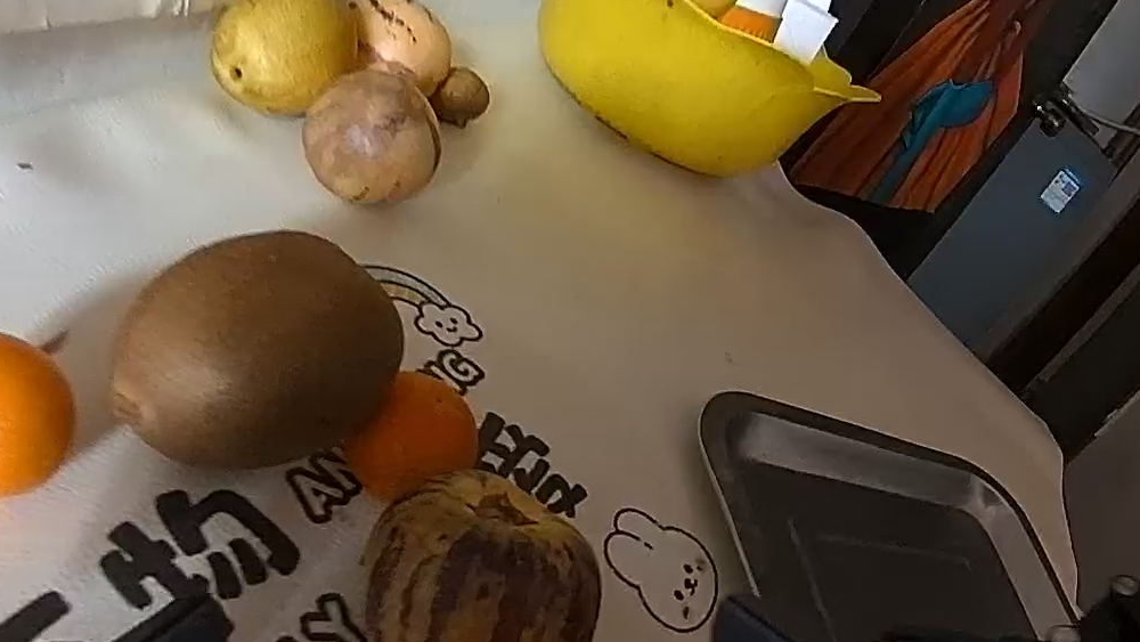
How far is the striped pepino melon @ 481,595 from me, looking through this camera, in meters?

0.145 m

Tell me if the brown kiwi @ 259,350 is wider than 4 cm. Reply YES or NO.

YES

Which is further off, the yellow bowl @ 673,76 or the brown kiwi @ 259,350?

the yellow bowl

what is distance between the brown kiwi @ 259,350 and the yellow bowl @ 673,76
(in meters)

0.318 m

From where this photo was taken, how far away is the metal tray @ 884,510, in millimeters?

310 mm

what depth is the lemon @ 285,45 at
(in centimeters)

27.6 cm

